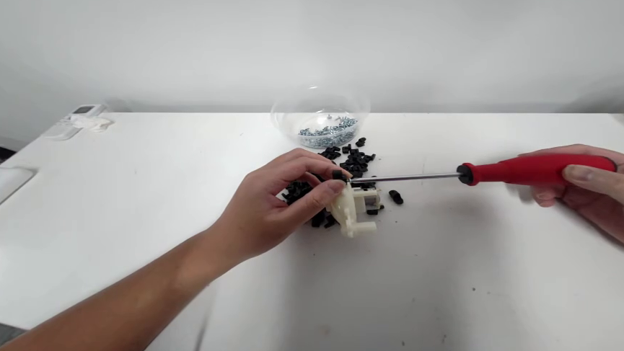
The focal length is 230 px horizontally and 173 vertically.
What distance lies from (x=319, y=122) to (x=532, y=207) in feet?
0.981

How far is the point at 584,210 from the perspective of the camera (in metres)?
0.225

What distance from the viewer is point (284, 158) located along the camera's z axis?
220 millimetres

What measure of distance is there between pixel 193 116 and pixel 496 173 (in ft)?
1.555

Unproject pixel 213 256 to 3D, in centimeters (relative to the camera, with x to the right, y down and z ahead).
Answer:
(-7.9, 8.5, 21.1)

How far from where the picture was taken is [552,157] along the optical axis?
0.595 feet

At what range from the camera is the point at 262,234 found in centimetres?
20.2

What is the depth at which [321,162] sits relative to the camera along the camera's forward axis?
0.212 metres

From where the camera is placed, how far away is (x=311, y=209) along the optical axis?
198 millimetres

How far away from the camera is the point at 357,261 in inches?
9.97

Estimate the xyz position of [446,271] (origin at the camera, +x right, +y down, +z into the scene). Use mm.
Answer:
(128, 119, 232)

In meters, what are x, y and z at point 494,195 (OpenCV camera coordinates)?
(0.210, 0.029, 0.257)

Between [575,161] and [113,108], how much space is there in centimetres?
87.9

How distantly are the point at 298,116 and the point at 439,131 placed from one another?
0.735 ft

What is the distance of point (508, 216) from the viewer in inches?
9.49

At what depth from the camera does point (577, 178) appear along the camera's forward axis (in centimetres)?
16.3
